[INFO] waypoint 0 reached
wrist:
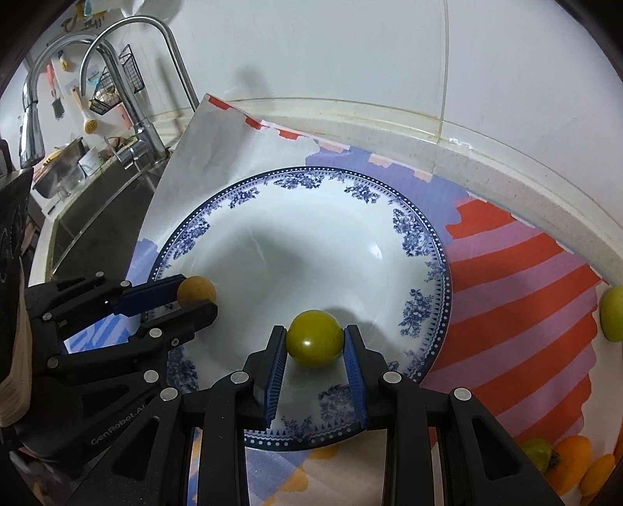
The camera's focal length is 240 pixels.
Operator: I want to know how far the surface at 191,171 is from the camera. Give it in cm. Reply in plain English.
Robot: Roughly 21.8 cm.
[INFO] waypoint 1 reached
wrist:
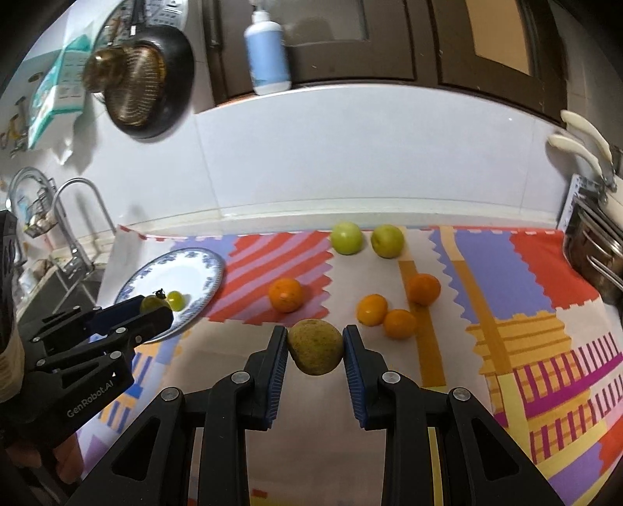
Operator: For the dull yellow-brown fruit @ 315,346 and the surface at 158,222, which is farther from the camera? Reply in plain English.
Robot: My answer is the surface at 158,222.
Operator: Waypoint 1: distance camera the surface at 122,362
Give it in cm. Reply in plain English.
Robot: Close to 8.3 cm.
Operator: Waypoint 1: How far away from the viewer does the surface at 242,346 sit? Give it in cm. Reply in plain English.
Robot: It's about 25.2 cm away.
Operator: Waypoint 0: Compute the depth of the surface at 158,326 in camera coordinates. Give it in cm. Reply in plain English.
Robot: Maybe 10.4 cm.
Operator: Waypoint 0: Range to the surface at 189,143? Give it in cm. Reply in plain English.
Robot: 19.9 cm.
